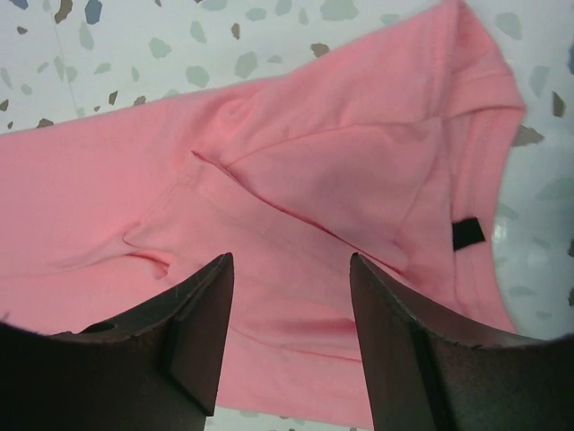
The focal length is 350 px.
Input: Sliding the black neck label at (466, 233) straight sideways out of the frame, which way is the longer trip, left or right?
(a) right (b) left
Output: b
Input: Suppose the black neck label at (466, 233) stays put and the gripper edges right from the camera's view. Does the gap between them shrink?
(a) no (b) yes
Output: b
